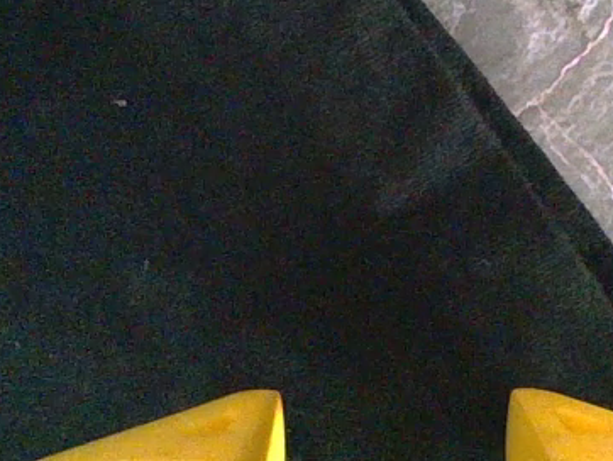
Measured from the camera, pixel (383, 148) is 9 cm away.
The camera is separated from pixel (483, 251) by 9 cm.
A string stretched from pixel (339, 278) to pixel (483, 251) would measure 2 cm.
From the viewpoint of this photo, pixel (251, 226) is 10 cm away.
From the viewpoint of this photo, pixel (339, 278) is 10 cm away.
Measured from the camera, pixel (525, 285) is 9 cm away.
Pixel (0, 363) appears at a camera distance of 11 cm.
The picture puts pixel (56, 451) at a depth of 11 cm.
